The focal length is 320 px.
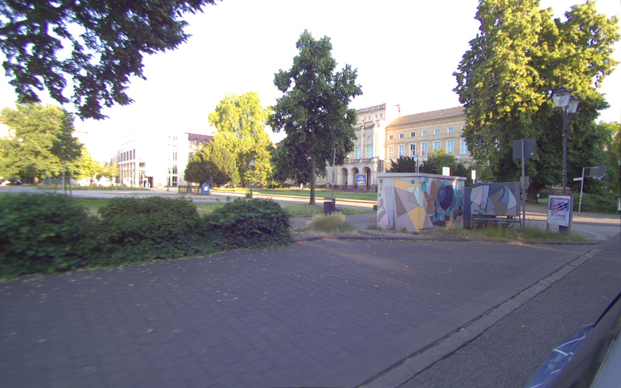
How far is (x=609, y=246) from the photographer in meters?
8.63

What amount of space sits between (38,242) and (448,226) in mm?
10103

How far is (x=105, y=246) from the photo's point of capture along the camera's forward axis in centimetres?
545

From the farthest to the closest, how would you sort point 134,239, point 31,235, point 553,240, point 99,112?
point 99,112, point 553,240, point 134,239, point 31,235

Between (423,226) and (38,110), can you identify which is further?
(38,110)

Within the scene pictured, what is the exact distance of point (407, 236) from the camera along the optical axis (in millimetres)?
8644

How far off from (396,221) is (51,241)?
327 inches

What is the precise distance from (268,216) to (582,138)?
34667mm

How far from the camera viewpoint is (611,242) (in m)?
9.25

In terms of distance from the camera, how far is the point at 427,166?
40.5 metres

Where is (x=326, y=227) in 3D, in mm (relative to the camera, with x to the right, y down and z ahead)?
(576, 1041, 9287)

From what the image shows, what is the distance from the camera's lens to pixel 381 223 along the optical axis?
407 inches

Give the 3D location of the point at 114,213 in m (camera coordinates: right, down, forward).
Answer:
(-3.54, 0.41, 5.94)

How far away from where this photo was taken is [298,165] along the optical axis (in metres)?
18.9

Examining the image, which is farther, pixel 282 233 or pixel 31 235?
pixel 282 233

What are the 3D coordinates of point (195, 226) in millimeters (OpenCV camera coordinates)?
(-2399, 758, 6934)

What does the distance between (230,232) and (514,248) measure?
266 inches

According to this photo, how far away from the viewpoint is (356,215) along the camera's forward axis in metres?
13.9

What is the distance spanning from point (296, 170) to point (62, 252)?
14300 mm

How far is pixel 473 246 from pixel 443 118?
77.0 metres

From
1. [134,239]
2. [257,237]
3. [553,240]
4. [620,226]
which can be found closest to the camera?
[134,239]

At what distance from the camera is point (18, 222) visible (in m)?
4.52

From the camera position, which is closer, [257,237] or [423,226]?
[257,237]
